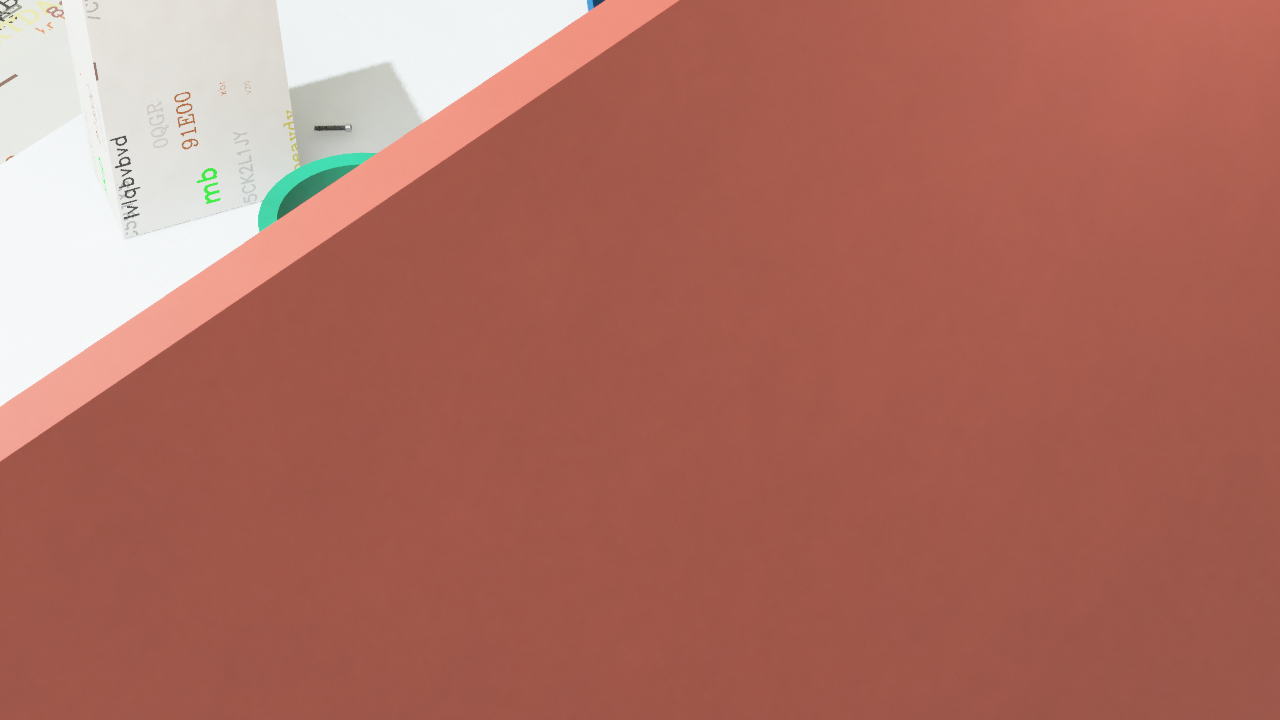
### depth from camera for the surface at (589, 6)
229 cm

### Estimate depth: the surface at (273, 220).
226 cm

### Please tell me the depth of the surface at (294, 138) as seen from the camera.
233 cm

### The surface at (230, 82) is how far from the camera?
229 cm

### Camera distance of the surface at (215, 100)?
229 cm

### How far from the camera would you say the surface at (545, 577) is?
166 cm

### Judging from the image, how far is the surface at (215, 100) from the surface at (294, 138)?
5 cm

